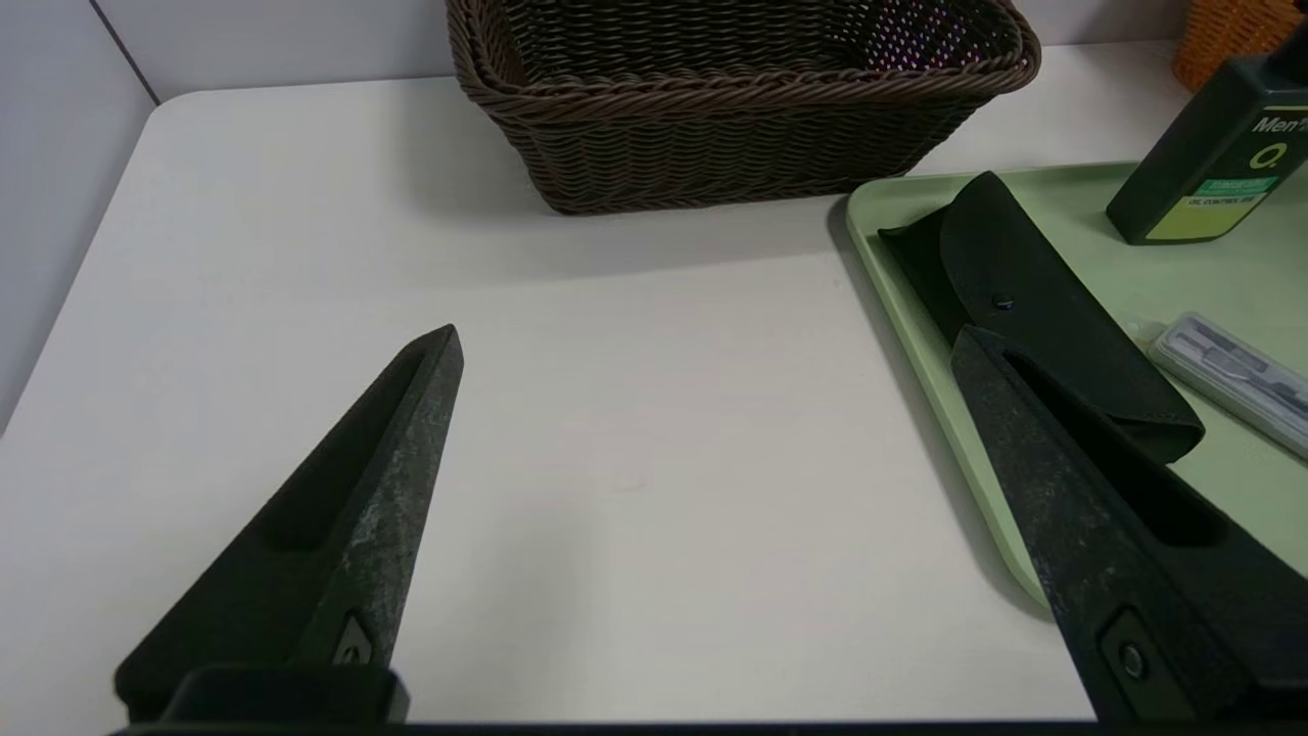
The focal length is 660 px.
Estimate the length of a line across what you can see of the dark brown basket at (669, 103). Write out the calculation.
Physical span ~ 24.9 cm
Edge pixels: (480, 106), (978, 106)
Span in pixels = 978 - 480 = 498 px
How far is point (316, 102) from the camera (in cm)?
44.7
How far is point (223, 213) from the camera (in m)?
0.383
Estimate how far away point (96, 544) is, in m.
0.270
